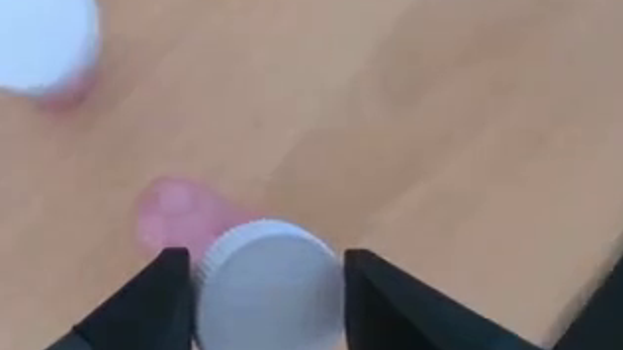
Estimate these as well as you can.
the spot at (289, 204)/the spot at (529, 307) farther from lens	spot at (529, 307)
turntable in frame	Nope.
